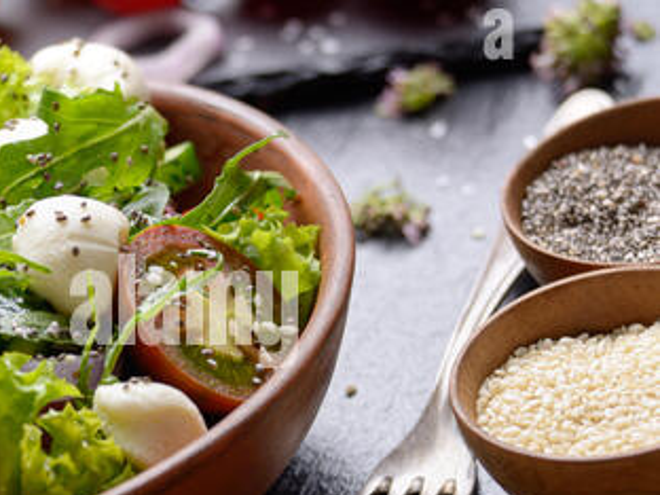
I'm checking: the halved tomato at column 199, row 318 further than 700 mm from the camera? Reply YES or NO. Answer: NO.
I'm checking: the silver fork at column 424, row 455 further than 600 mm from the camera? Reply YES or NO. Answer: NO.
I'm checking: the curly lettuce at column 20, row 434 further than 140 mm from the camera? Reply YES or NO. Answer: YES.
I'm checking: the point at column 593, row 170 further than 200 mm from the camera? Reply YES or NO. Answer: YES.
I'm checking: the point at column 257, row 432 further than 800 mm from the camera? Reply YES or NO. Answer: NO.
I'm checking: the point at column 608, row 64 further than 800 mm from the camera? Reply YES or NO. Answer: NO.
